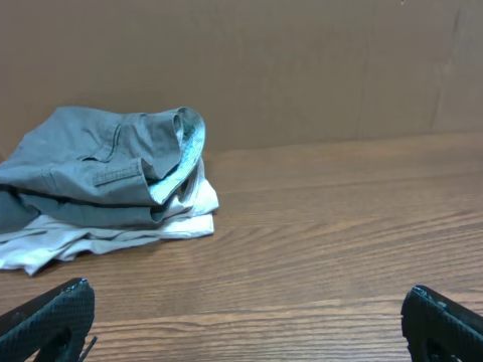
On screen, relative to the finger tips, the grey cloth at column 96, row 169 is higher.
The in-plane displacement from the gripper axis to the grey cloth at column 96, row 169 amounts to 15.9 centimeters left and 6.4 centimeters down.
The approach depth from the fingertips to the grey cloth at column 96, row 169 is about 23.6 centimeters.
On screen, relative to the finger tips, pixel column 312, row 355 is lower.
